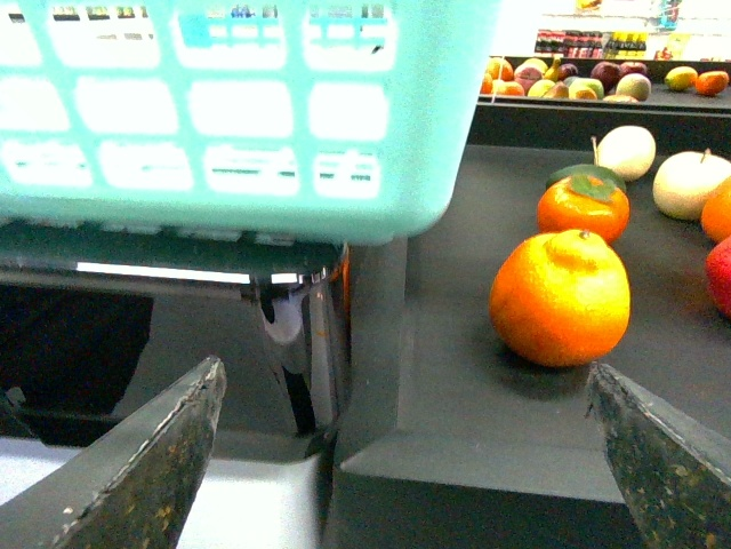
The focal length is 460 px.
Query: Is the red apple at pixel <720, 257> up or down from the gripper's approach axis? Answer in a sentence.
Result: To aim directly at the red apple at pixel <720, 257>, the end effector must shift, in its own frame, down.
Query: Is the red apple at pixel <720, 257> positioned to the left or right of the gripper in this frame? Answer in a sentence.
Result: The red apple at pixel <720, 257> is positioned to the gripper's right.
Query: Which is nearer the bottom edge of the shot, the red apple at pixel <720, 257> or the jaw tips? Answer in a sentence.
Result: The jaw tips are nearer the bottom of the shot than the red apple at pixel <720, 257>.
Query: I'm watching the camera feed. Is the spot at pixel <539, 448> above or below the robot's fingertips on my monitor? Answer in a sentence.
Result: The spot at pixel <539, 448> appears below the robot's fingertips in the image.
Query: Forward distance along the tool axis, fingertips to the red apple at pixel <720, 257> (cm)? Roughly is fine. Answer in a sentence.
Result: Measured along the approach axis, the fingertips are short of the red apple at pixel <720, 257> by 22 cm.
